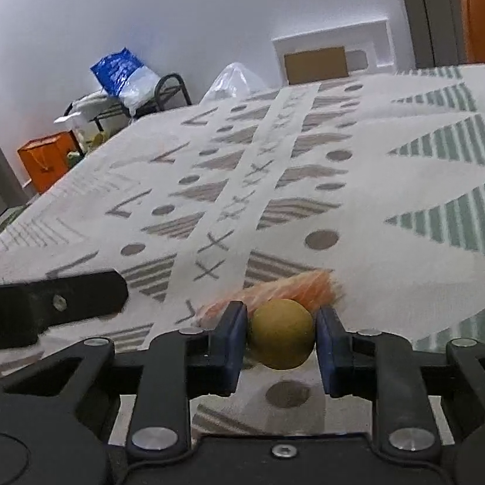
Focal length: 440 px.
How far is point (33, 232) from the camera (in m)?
0.354
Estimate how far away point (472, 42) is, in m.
0.510
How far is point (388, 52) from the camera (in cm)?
150.9
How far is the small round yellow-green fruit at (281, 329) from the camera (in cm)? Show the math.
Physical size ≈ 2.1 cm
Edge pixels: (281, 299), (281, 370)
Apparent size = 370 - 299 = 71 px
Distance = focal length * physical size / apparent size = 440 * 2.1 / 71 = 13.0 cm
